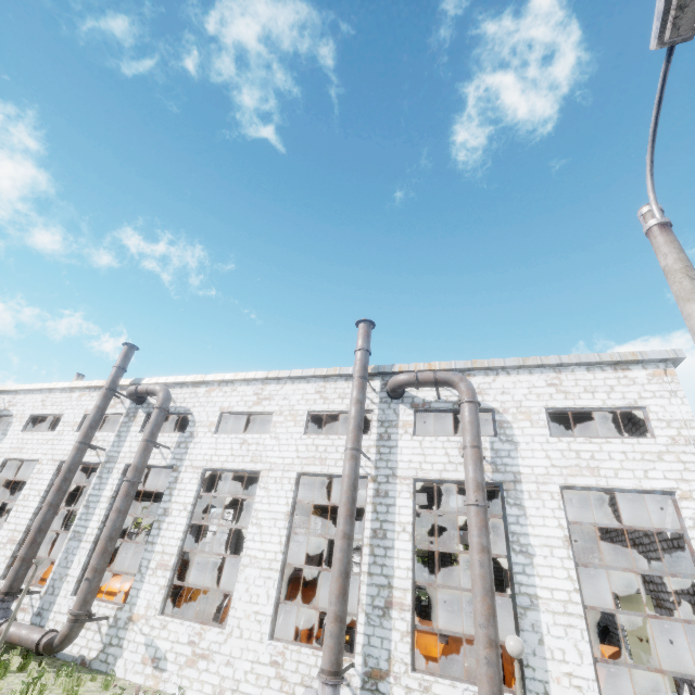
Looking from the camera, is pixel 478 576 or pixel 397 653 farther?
pixel 397 653

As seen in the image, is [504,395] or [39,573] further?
[39,573]

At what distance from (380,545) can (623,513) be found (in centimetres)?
1188

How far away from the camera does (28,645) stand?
1201 centimetres

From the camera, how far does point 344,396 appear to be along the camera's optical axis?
577 inches

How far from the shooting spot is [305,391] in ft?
50.6

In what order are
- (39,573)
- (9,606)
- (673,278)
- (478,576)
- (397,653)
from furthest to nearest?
(39,573) → (9,606) → (397,653) → (478,576) → (673,278)

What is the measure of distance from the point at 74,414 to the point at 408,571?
1942 cm

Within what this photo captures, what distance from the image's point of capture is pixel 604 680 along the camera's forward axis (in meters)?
10.3

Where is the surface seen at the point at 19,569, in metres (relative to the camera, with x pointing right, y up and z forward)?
(-13.06, -8.83, 13.81)

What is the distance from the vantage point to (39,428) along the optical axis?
29172mm

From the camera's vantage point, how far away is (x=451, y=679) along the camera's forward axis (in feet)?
30.7

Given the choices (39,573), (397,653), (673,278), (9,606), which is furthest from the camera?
(39,573)

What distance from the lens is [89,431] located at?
16703 millimetres

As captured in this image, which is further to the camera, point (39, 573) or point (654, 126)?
point (39, 573)

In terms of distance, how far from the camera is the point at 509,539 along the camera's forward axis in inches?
410

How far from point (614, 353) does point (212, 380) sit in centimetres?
1679

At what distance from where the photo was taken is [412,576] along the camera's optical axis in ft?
35.4

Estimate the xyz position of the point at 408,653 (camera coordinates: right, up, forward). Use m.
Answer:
(1.73, -8.61, 9.79)

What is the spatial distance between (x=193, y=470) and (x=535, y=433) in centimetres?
1366

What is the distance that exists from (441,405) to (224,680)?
11251 mm

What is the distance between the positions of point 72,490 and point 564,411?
49.1 metres

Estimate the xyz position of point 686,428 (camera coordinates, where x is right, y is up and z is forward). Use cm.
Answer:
(1025, -244, 1049)
